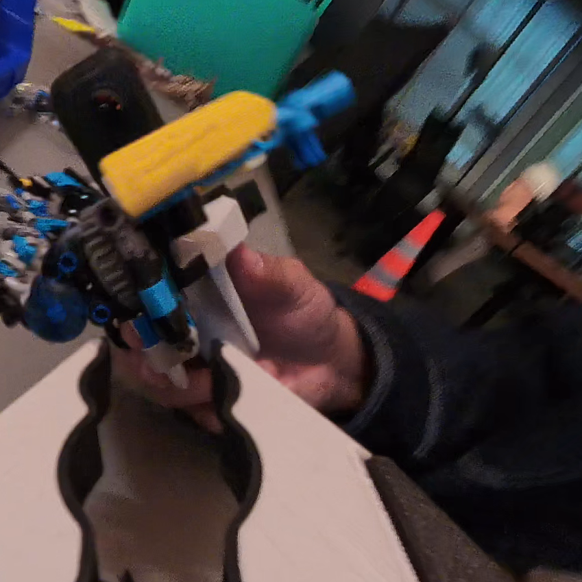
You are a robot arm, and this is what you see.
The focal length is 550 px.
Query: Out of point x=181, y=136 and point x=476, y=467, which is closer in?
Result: Between point x=181, y=136 and point x=476, y=467, the one closer to the camera is point x=181, y=136.
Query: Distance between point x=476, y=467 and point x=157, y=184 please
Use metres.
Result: The vector from point x=476, y=467 to point x=157, y=184 has a length of 0.338 m.
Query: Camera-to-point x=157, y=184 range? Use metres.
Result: The distance from the camera to point x=157, y=184 is 0.126 m.
